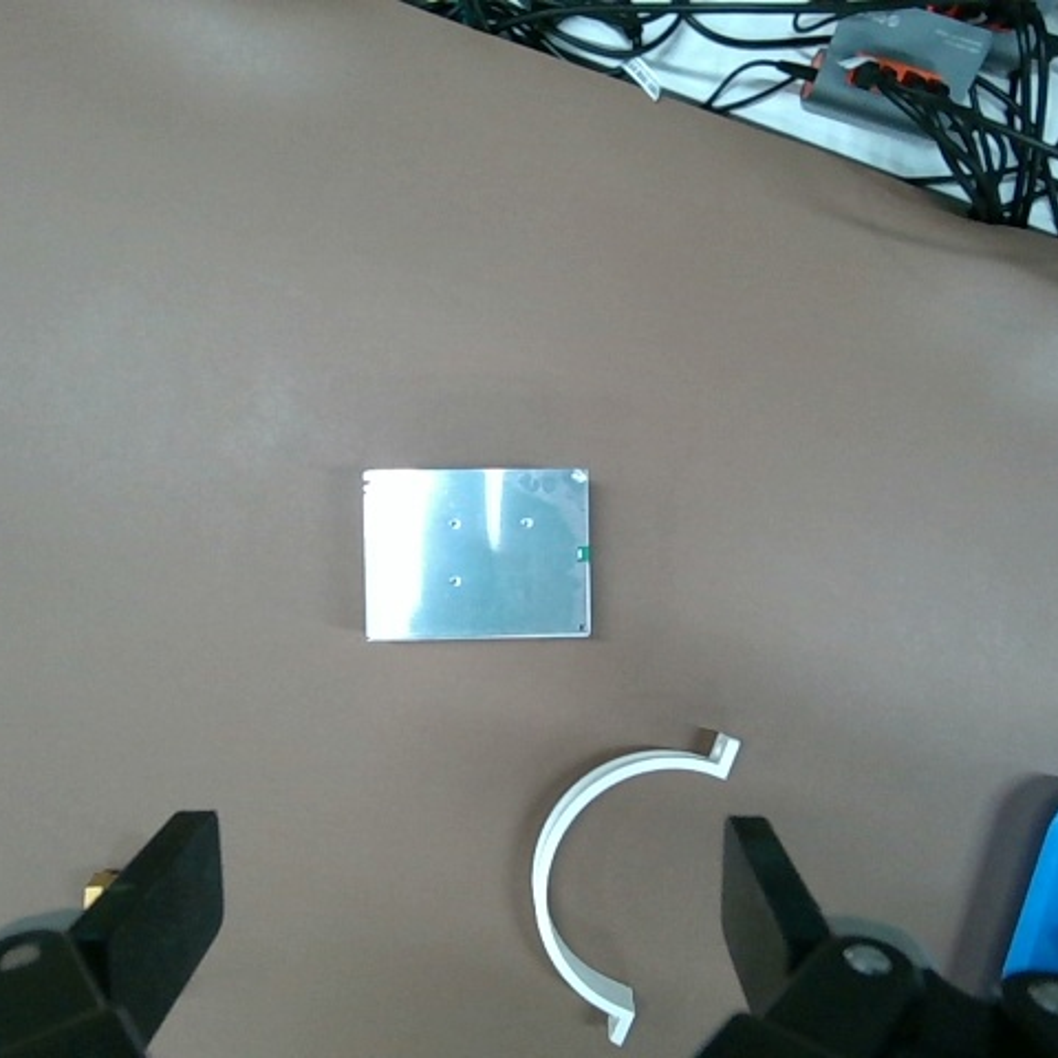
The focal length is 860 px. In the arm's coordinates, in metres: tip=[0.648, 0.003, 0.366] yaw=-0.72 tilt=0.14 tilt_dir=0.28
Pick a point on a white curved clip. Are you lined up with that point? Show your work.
White curved clip: pixel (613, 997)
Going straight down, the gripper lands at: (464, 657)
Offset right in the picture ≈ 0.088 m
Offset up in the picture ≈ -0.208 m
Picture right, in the arm's axes = (cos(yaw), sin(yaw)) = (cos(-0.72), sin(-0.72)) = (0.752, -0.659)
Picture up, in the arm's axes = (-sin(yaw), cos(yaw)) = (0.659, 0.752)
Move = offset right × picture right + offset up × picture up = 0.088 × (0.752, -0.659) + (-0.208) × (0.659, 0.752) = (-0.071, -0.214) m
New position = tip + move = (0.648, 0.003) + (-0.071, -0.214) = (0.577, -0.211) m
Length of the move = √((-0.071)² + (-0.214)²) = 0.225 m
Lined up (within 0.02 m)? 0.225 ≥ 0.02, so no
